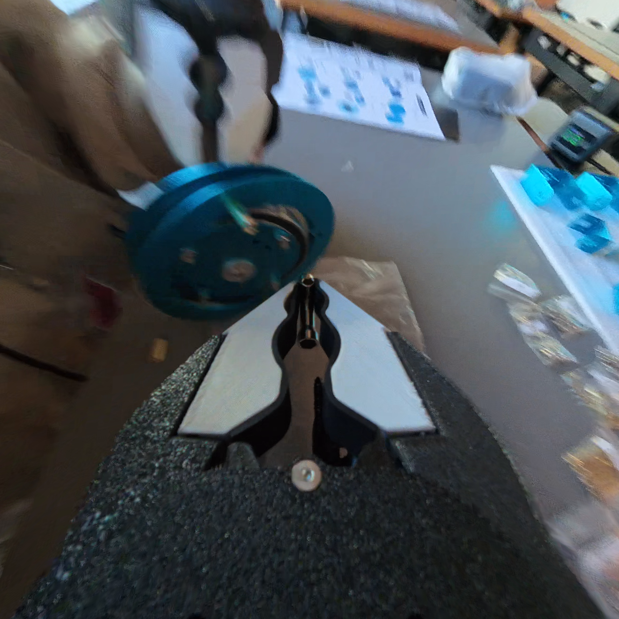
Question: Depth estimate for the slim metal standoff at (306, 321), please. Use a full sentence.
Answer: The range from the camera to the slim metal standoff at (306, 321) is 12.1 centimeters.

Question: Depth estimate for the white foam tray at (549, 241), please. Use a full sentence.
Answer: The range from the camera to the white foam tray at (549, 241) is 32.9 centimeters.

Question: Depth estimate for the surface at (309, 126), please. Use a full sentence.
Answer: The range from the camera to the surface at (309, 126) is 38.8 centimeters.

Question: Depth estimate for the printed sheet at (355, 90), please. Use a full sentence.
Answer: The range from the camera to the printed sheet at (355, 90) is 47.2 centimeters.

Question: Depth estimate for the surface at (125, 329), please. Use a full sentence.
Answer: The range from the camera to the surface at (125, 329) is 19.1 centimeters.

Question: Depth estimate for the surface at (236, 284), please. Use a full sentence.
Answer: The range from the camera to the surface at (236, 284) is 15.4 centimeters.

